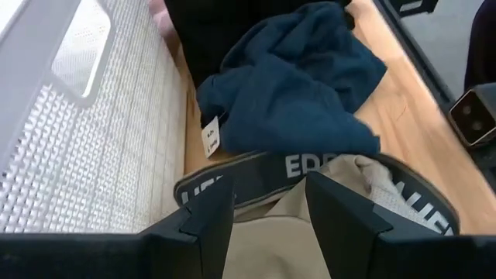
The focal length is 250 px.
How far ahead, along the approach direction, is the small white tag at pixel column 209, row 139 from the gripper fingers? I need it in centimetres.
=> 16.6 centimeters
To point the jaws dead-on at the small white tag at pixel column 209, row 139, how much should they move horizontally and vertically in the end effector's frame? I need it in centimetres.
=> Left by 5.6 centimeters, down by 3.7 centimeters
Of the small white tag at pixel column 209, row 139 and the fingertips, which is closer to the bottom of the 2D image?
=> The fingertips
